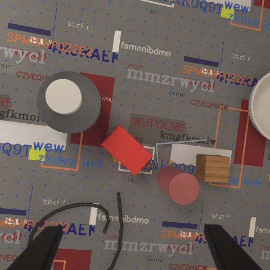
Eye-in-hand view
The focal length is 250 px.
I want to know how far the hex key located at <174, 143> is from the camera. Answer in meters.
0.376 meters
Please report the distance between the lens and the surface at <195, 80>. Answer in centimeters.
38.4 centimeters
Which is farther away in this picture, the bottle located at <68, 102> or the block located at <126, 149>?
the block
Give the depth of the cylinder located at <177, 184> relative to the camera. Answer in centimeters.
31.1 centimeters
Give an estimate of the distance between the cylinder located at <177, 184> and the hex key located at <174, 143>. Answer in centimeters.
8.2 centimeters
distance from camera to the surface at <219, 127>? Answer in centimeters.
39.0 centimeters
